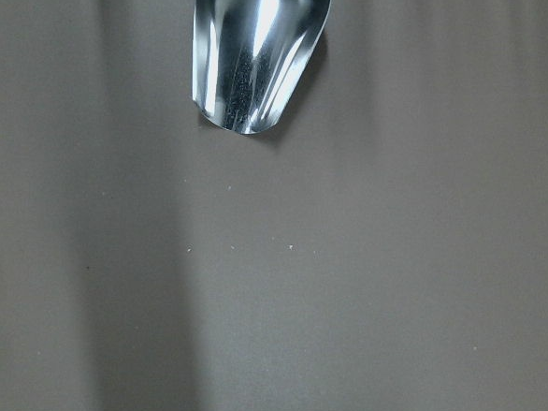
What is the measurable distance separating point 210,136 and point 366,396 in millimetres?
248

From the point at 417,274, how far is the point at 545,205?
0.387 ft

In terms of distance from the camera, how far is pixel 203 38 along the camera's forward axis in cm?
31.3

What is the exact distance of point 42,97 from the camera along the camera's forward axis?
13.26 inches

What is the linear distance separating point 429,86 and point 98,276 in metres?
0.305

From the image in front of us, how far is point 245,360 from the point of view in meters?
0.354

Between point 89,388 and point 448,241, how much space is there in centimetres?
31.6

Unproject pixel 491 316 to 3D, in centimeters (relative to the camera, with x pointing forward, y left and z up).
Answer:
(35.7, -17.9, -9.1)

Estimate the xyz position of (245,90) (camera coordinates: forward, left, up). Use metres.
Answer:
(0.324, 0.021, 0.086)

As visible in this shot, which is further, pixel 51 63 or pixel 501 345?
pixel 501 345

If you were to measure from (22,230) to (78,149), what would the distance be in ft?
0.259

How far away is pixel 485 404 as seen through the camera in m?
0.361

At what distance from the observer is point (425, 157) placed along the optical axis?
347mm

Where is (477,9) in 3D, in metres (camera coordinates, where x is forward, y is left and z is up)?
(0.341, -0.160, 0.154)

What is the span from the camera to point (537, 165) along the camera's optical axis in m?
0.350

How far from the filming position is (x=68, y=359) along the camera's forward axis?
349 millimetres

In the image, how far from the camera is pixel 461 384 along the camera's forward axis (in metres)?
0.360

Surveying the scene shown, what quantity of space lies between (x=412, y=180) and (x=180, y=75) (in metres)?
0.203

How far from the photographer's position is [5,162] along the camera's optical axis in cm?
33.9
